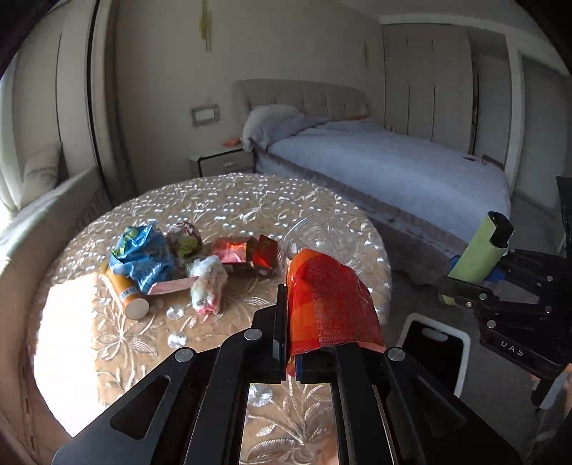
Question: Give the 3D distance separating the crumpled white wrapper at (207,282) and the bed at (393,167).
Options: 94.8 cm | 192.5 cm
Answer: 94.8 cm

Question: Give the 3D distance separating the blue wrapper at (142,256) and the orange bottle at (125,297).
Options: 3.0 cm | 6.0 cm
Answer: 6.0 cm

Question: Give the 3D distance separating the round table at (250,200) and the red-orange label at (327,297).
Options: 44.2 cm | 81.2 cm
Answer: 44.2 cm

Question: Give the 3D distance separating the red box at (247,254) and the surface at (123,208).
Options: 20.7 cm | 33.0 cm | 13.0 cm | 52.5 cm
Answer: 52.5 cm

Question: Give the 3D distance separating the surface at (218,107) and the surface at (327,291).
Options: 1681.6 cm | 210.8 cm | 841.6 cm | 421.2 cm
Answer: 210.8 cm

Question: Give the 3D distance separating the surface at (227,95) and the surface at (418,97).
Options: 833.9 cm | 1450.9 cm | 479.3 cm | 275.5 cm
Answer: 275.5 cm

Question: Where along the depth axis is the red-orange label at (327,297), counting from the camera?
Options: 17.2 cm | 9.2 cm
Answer: 9.2 cm

